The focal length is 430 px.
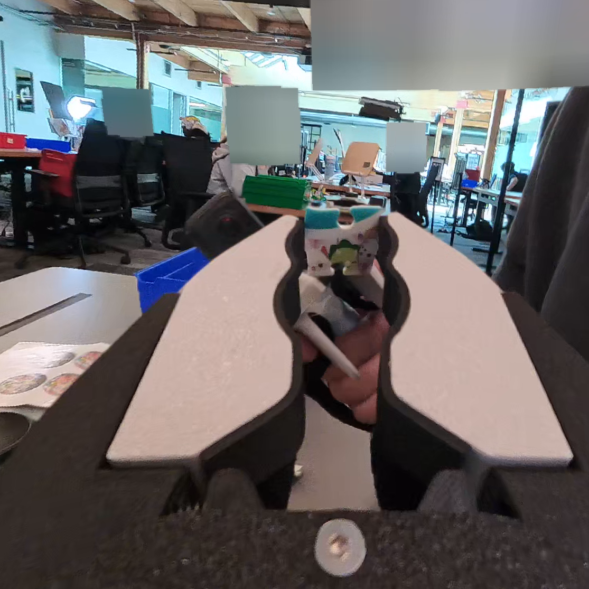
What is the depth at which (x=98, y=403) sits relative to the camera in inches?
3.02

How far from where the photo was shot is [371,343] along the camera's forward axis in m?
0.25

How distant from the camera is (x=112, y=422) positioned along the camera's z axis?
7.3cm

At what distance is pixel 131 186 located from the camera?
3520mm

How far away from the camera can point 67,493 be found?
0.214 ft

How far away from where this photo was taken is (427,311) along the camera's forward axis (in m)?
0.09

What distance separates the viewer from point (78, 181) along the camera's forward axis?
2.96m

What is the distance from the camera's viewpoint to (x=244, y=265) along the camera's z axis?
104mm

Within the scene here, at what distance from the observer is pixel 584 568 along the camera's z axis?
0.154 feet
